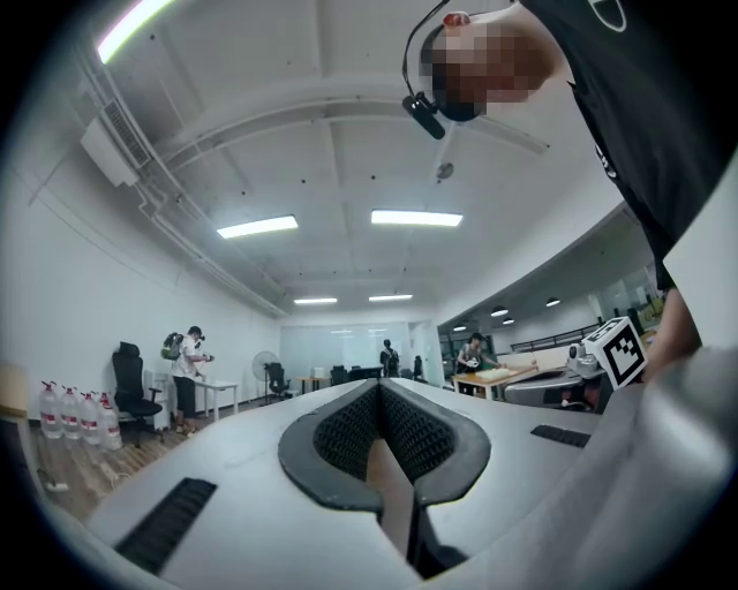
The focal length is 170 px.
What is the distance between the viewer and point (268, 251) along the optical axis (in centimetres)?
387.4

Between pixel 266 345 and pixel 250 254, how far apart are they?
2754 mm

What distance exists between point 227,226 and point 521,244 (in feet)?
14.69

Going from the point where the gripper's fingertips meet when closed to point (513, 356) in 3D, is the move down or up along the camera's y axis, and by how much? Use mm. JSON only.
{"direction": "down", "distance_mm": 1021}

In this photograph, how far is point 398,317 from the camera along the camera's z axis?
5927mm

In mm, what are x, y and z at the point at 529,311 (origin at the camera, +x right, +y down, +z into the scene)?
(6005, 701, 5442)

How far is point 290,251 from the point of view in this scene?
4006 millimetres

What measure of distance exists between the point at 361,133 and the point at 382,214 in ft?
3.77

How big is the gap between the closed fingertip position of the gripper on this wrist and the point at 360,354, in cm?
557.9

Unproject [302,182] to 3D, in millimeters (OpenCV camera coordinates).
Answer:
(-1146, -1766, 2374)

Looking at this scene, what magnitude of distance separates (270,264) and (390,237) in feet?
10.97

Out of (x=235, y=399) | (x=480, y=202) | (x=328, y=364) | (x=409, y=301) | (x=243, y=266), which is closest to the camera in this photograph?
(x=235, y=399)

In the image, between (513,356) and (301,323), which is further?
(301,323)

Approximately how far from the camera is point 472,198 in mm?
2803

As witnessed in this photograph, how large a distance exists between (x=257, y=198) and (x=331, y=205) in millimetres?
1318

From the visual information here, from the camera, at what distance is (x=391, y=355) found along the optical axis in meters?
3.95

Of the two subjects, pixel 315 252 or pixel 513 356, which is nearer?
pixel 513 356

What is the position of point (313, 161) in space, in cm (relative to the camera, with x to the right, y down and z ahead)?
(-89.0, -189.9, 207.6)

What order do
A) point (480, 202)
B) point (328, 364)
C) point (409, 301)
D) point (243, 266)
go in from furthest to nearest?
1. point (409, 301)
2. point (328, 364)
3. point (243, 266)
4. point (480, 202)

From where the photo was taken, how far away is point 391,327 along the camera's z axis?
18.927 feet

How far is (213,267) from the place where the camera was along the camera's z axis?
2535 mm

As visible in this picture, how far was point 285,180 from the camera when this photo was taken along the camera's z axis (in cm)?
226.7

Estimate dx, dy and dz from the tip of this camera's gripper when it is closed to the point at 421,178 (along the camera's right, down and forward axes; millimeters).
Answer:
(739, -1923, 2350)

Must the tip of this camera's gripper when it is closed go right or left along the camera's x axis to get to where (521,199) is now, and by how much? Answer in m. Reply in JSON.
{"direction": "right", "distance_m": 2.361}

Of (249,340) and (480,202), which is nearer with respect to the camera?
(480,202)

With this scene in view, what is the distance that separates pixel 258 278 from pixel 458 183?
5262 millimetres

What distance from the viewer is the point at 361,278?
18.231ft
